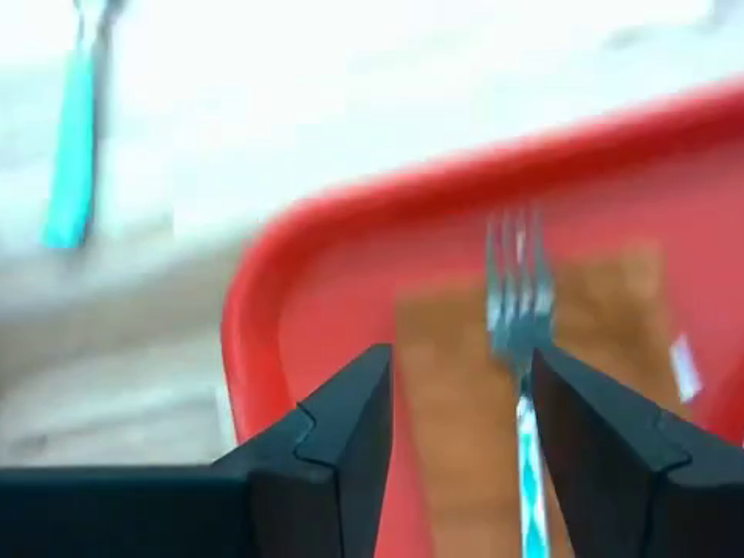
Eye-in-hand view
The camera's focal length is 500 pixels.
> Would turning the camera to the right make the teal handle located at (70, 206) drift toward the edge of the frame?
yes
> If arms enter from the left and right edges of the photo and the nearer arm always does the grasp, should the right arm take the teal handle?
no
